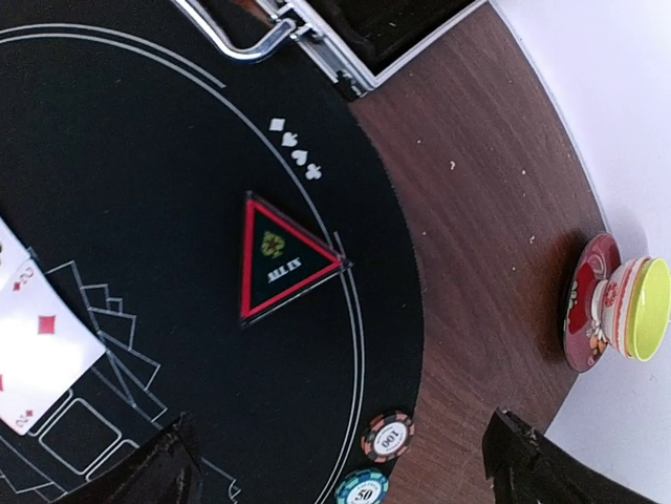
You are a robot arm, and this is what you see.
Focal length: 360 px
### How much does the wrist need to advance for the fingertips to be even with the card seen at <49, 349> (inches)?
Roughly 1.6 inches.

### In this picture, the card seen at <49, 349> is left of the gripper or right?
Left.

